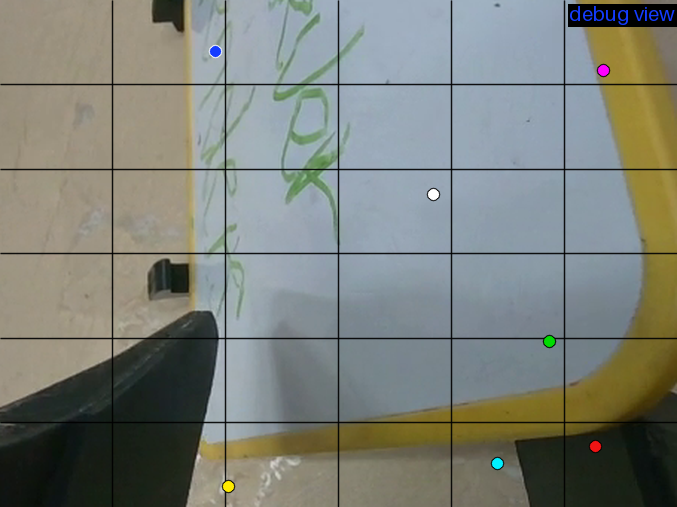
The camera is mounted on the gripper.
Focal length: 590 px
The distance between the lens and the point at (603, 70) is 7.4 cm.
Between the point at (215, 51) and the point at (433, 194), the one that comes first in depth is the point at (433, 194).
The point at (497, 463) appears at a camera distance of 20.5 cm.
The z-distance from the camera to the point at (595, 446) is 8.8 cm.
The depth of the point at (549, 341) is 7.9 cm.
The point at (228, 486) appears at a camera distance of 24.7 cm.
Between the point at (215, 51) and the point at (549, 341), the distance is 19.8 cm.
